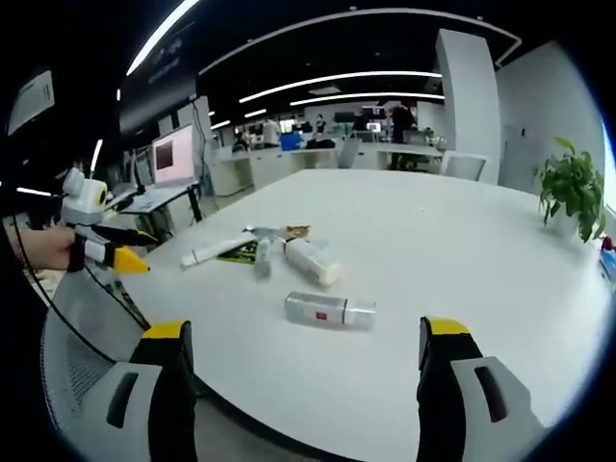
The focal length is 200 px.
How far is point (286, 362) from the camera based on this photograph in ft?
0.690

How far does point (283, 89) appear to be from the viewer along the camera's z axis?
453.1cm

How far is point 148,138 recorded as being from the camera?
3.565m

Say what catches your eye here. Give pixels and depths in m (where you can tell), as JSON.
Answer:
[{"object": "mesh chair", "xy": [82, 356]}, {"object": "white bottle", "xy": [310, 260], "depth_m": 0.337}, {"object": "tube", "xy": [217, 251], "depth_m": 0.448}]

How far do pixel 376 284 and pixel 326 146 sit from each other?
2.568 m

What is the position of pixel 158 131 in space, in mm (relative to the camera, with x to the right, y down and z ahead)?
(-3690, -2554, 3687)

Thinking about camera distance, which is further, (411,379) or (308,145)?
(308,145)

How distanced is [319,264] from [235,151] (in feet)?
14.540

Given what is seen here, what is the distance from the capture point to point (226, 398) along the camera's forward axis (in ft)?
0.533

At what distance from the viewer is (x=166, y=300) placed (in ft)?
1.051

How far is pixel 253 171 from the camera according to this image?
305.1cm

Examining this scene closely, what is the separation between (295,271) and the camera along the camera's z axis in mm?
374

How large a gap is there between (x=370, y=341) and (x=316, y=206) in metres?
0.494

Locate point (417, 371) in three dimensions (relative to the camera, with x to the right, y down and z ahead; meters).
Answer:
(0.129, 0.158, 0.167)

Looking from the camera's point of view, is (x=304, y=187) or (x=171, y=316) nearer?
(x=171, y=316)

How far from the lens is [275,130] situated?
4353mm

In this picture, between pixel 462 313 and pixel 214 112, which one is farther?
pixel 214 112

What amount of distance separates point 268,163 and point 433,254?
2.828m
